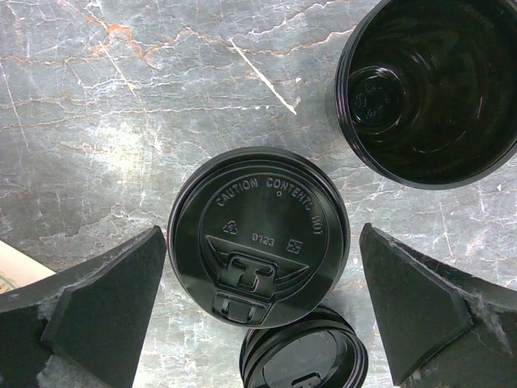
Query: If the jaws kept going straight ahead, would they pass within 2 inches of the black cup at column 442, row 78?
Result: no
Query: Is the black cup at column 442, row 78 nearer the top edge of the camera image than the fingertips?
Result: yes
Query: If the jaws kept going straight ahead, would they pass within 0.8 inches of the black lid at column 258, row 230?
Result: yes
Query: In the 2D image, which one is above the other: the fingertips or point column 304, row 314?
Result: the fingertips
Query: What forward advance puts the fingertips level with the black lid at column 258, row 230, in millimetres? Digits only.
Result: 8
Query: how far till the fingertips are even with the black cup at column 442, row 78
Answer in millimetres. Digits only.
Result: 102
